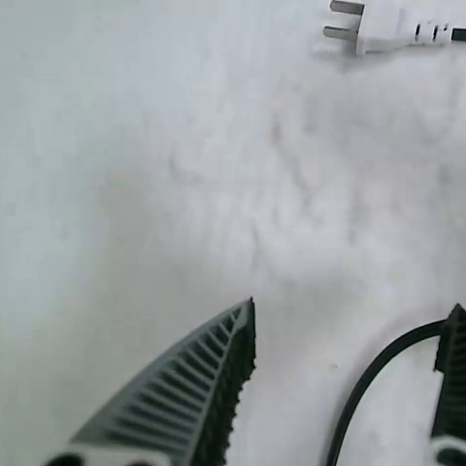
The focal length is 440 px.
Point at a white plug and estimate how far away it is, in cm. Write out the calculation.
Position in the image: (389, 28)
Edges: (324, 27), (451, 27)
Size in pixels = 451 - 324 = 127 px
True size ≈ 5.3 cm
Distance = focal length · true size / size in pixels = 440 · 5.3 / 127 = 18.4 cm
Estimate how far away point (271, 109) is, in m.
0.198
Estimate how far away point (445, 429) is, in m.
0.082
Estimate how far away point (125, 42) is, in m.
0.228
